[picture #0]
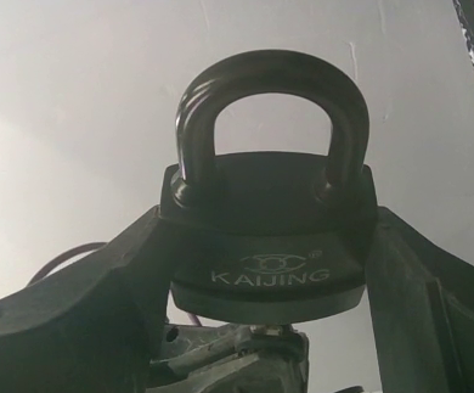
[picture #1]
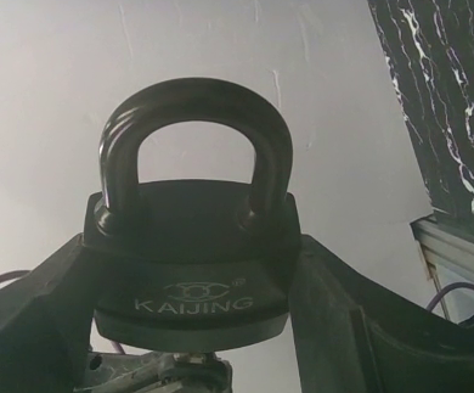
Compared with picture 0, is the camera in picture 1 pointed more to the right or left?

right

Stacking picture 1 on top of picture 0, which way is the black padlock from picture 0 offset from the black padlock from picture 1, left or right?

right

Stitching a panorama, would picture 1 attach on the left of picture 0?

no

